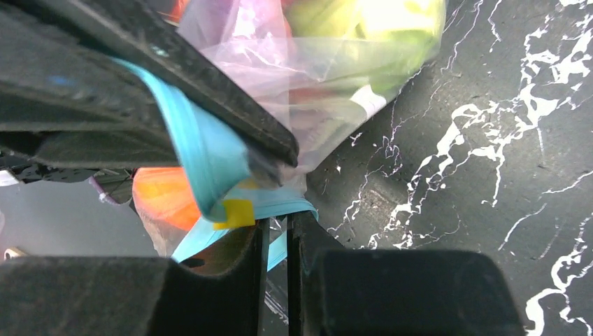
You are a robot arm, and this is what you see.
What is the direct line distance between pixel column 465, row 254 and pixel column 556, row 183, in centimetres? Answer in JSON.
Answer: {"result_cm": 28.3}
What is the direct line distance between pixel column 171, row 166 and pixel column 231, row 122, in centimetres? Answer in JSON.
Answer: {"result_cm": 3.1}
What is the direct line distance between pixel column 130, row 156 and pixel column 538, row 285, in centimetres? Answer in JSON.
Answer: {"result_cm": 32.0}
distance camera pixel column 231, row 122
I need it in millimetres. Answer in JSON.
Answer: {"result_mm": 68}
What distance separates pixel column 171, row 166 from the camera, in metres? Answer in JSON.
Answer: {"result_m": 0.088}
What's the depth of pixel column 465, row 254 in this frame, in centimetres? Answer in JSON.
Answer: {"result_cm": 3.5}
